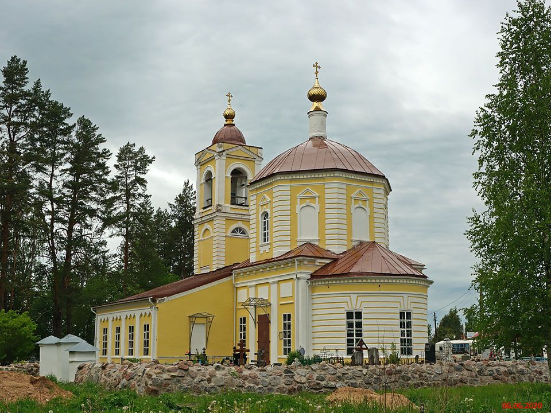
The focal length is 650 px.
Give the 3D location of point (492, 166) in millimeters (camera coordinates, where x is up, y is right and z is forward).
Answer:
(1161, 6216, 18750)

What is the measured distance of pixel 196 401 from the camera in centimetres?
1359

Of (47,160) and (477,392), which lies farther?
(47,160)

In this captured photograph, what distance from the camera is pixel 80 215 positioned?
42562 mm

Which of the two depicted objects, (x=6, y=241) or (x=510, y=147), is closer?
(x=510, y=147)

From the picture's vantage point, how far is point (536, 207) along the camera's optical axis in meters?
17.2

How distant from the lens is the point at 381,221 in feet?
105

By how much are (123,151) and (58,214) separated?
11297 millimetres

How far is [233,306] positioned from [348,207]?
7761 millimetres

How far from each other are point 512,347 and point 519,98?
269 inches

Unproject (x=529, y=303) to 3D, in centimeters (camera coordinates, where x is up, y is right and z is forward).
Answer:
(-251, 659, 1697)

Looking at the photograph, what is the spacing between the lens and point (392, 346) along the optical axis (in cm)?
2005

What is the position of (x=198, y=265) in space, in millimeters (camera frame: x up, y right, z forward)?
(-3713, -4836, 41250)

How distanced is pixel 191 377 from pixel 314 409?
5.08 m

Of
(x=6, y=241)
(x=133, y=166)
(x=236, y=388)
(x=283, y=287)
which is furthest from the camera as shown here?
(x=133, y=166)

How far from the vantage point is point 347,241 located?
3067 cm

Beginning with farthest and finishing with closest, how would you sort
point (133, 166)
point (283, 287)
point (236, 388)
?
point (133, 166), point (283, 287), point (236, 388)

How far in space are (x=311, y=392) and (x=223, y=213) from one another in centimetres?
2377

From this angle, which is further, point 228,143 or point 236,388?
point 228,143

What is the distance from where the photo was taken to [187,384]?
15805mm

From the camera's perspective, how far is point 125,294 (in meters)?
46.1

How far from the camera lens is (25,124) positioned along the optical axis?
127ft

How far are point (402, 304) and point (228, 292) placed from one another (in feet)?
32.2
